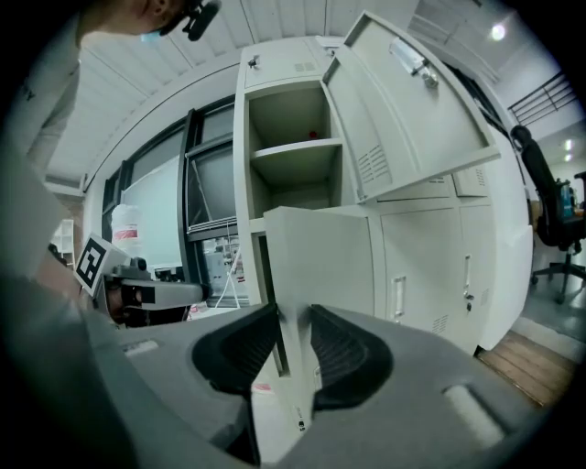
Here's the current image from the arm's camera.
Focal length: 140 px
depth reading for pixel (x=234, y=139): 310 mm
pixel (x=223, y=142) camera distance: 1057 mm
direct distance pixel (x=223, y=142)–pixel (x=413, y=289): 1575 mm
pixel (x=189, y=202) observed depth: 1122 mm
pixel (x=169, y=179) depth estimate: 1188 mm
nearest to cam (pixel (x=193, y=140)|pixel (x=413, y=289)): pixel (x=413, y=289)
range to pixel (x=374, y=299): 272 mm
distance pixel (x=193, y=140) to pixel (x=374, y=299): 1997 mm
